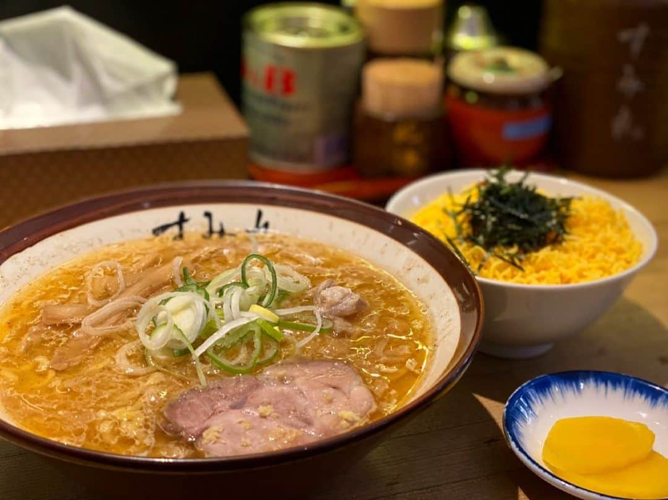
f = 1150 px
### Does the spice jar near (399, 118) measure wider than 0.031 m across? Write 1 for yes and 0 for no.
1

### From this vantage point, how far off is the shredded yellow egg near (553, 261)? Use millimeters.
513 mm.

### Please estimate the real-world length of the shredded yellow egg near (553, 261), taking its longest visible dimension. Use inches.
4.2 in.

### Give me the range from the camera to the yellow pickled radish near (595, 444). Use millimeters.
460 mm.

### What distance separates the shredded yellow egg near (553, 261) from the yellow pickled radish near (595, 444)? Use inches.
3.6 in.

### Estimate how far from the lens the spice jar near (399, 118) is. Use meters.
0.711 m.

